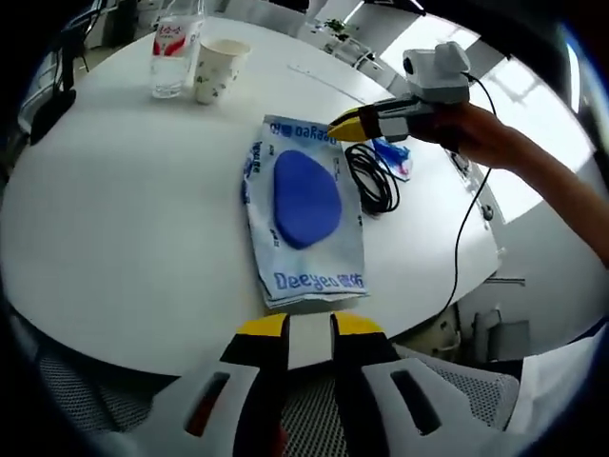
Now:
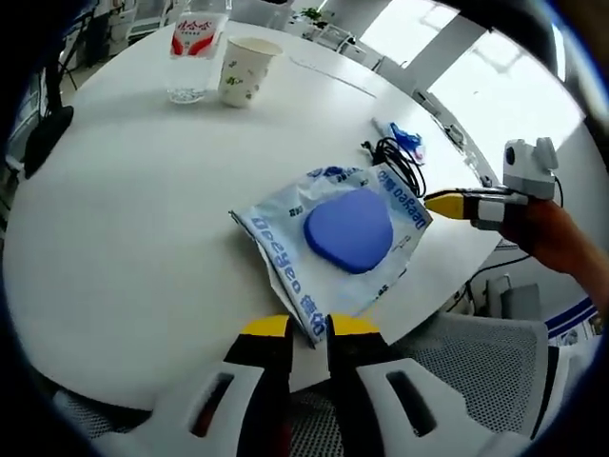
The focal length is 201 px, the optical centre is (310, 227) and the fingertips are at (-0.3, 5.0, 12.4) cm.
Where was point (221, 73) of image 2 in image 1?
[195, 72]
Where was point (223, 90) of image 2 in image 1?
[195, 88]
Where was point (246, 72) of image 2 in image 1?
[211, 72]
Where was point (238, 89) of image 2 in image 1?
[205, 87]
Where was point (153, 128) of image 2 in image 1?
[135, 118]
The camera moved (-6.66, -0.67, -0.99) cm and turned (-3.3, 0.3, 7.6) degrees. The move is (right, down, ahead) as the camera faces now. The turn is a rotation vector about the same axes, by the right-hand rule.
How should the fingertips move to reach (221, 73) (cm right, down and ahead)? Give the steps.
Match in image 1: (195, 72)
Lens distortion: too large to triangulate
Estimated depth ≈ 16.0 cm
Right of the camera ≈ -10.1 cm
Down from the camera ≈ -17.2 cm
Offset = (right, down, depth) - fingertips = (-10.1, -17.2, 16.0) - (-0.3, 5.0, 12.4) = (-9.8, -22.2, 3.6) cm
If I closed now, would that point be between the fingertips? no
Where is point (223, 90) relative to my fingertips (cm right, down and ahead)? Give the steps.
Match in image 1: (195, 88)
Lens distortion: too large to triangulate
Estimated depth ≈ 17.4 cm
Right of the camera ≈ -10.0 cm
Down from the camera ≈ -15.5 cm
Offset = (right, down, depth) - fingertips = (-10.0, -15.5, 17.4) - (-0.3, 5.0, 12.4) = (-9.7, -20.5, 5.0) cm
If I closed now, would that point be between the fingertips? no
